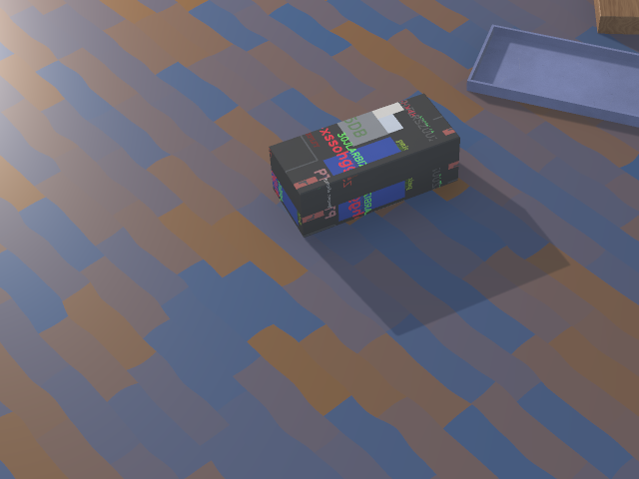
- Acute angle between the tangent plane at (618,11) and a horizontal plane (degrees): 1
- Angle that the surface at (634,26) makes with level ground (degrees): 90
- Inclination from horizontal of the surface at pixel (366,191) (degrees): 90
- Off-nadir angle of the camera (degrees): 42
